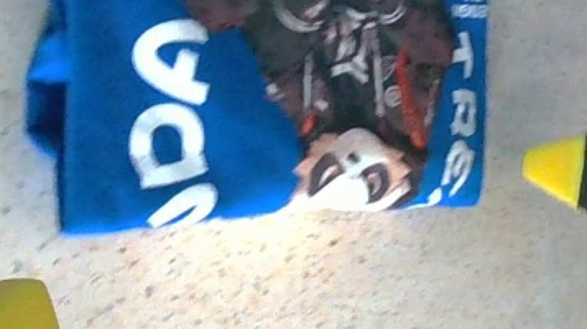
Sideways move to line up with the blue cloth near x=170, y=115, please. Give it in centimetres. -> 7.2 cm to the left.
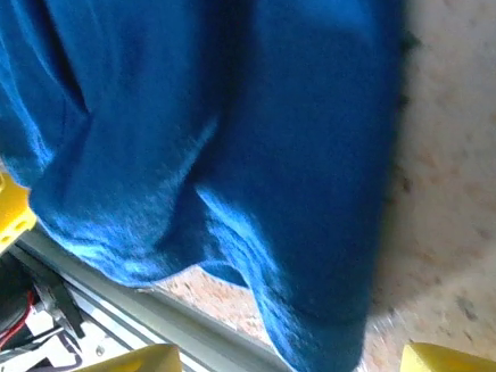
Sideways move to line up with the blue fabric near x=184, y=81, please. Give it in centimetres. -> 2.1 cm to the left.
